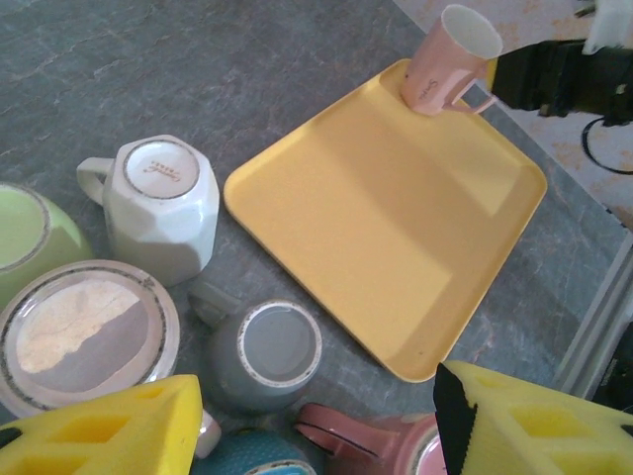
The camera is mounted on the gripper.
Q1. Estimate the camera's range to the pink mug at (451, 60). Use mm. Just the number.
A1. 441

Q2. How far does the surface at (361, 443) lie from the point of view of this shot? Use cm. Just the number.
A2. 24.0

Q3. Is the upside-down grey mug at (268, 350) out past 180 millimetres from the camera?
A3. yes

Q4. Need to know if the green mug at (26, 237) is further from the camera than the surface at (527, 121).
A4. no

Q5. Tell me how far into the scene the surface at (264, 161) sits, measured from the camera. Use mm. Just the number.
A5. 407

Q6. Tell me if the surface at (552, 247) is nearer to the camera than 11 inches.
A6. no

